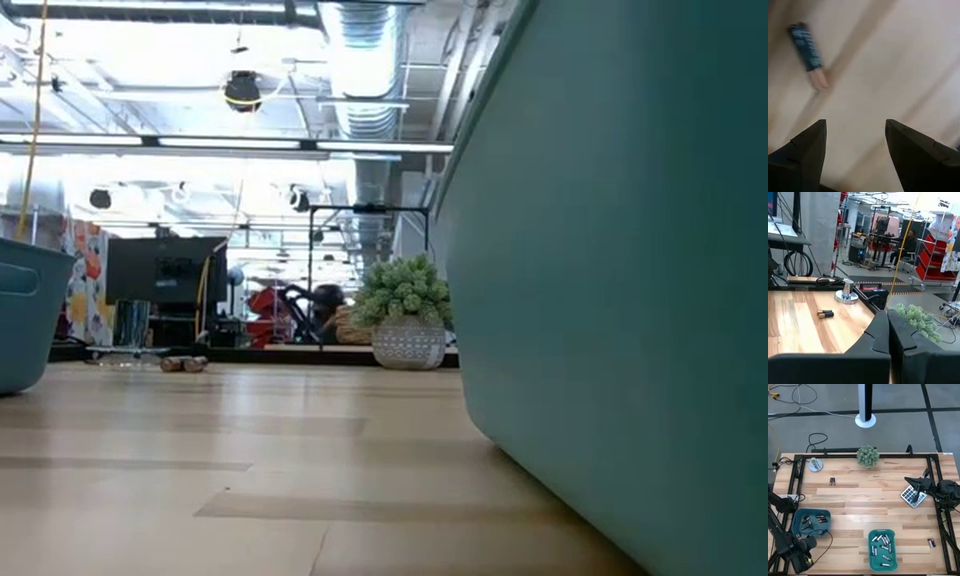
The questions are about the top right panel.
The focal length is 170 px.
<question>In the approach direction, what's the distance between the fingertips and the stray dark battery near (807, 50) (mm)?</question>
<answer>39mm ahead.</answer>
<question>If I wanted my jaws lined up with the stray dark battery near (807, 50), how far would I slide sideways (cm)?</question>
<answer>That's 3.5cm to the left.</answer>
